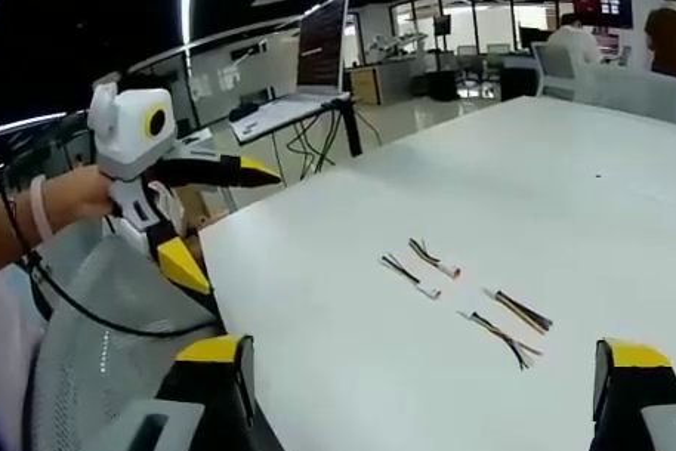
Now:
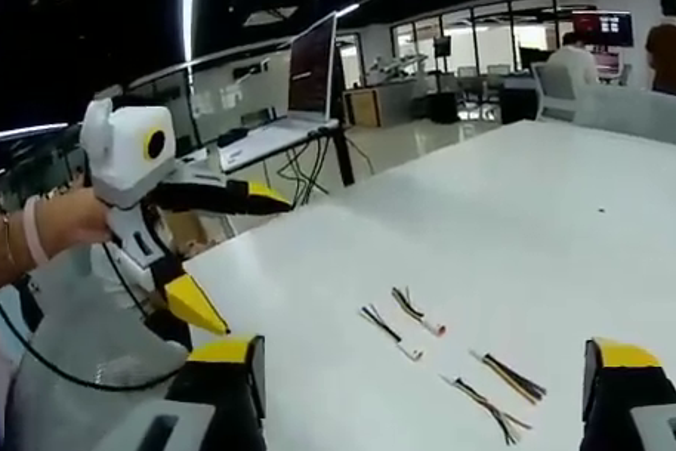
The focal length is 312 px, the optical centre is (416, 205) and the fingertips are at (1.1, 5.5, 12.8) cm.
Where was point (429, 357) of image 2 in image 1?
[446, 295]
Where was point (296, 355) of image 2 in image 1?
[317, 300]
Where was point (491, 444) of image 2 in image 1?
[504, 369]
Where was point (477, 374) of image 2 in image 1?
[490, 309]
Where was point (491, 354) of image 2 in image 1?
[502, 291]
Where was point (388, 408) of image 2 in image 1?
[410, 341]
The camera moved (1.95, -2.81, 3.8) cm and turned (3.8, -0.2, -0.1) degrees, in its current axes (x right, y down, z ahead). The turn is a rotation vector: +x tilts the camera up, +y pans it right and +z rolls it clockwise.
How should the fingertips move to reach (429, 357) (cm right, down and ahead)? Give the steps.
Match in image 1: (446, 295)
Lens distortion: too large to triangulate
Depth by eye: about 27.1 cm
Right of the camera: about 1.3 cm
Down from the camera: about 14.4 cm
From the fingertips = (right, down, depth) - fingertips = (1.3, 14.4, 27.1) - (1.1, 5.5, 12.8) = (0.2, 8.9, 14.3) cm
Between the fingers? no
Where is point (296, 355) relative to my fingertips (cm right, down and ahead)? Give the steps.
Match in image 1: (317, 300)
Lens distortion: too large to triangulate
Depth by eye: about 28.2 cm
Right of the camera: about -12.5 cm
Down from the camera: about 15.7 cm
From the fingertips = (right, down, depth) - fingertips = (-12.5, 15.7, 28.2) - (1.1, 5.5, 12.8) = (-13.6, 10.2, 15.4) cm
Between the fingers? no
